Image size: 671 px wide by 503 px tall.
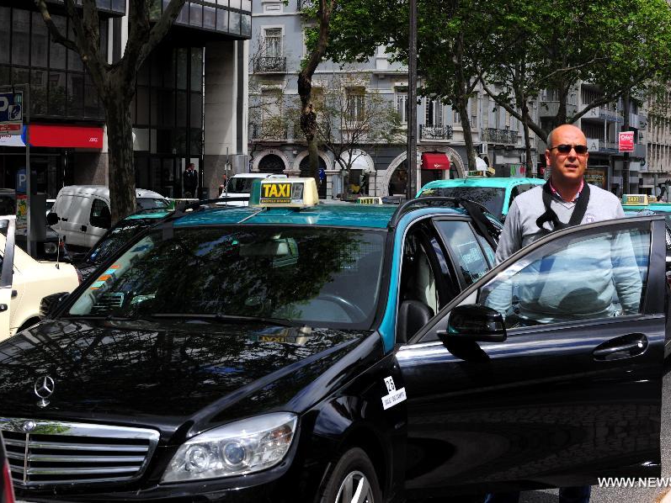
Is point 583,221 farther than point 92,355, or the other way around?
point 583,221

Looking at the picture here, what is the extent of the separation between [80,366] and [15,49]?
3445 centimetres

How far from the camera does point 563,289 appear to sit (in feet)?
15.6

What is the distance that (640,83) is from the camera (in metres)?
43.4

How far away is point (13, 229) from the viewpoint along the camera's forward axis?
8.18 m

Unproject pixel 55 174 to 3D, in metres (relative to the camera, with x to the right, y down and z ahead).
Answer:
(-9.75, -2.68, 39.83)

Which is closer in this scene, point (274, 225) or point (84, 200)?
point (274, 225)

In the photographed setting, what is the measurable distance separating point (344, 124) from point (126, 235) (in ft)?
153

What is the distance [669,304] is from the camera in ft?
15.1

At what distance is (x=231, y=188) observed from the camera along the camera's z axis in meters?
39.0

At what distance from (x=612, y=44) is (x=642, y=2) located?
7.03 feet

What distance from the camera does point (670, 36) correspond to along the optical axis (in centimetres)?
3990

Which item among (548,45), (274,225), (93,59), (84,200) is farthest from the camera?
(548,45)

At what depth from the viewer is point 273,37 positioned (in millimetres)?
64920

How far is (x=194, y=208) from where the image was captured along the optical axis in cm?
626

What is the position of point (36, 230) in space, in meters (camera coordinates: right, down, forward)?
(-4.09, -0.28, 15.68)

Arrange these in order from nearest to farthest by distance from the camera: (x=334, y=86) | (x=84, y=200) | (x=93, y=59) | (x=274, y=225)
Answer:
(x=274, y=225), (x=93, y=59), (x=84, y=200), (x=334, y=86)

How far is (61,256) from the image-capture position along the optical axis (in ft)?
54.0

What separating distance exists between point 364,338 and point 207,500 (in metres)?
1.19

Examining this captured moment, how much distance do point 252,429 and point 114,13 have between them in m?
37.2

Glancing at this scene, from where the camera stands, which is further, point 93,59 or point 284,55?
point 284,55

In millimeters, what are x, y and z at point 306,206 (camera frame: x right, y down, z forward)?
(-147, -231, 5854)

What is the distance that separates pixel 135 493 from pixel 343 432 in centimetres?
76
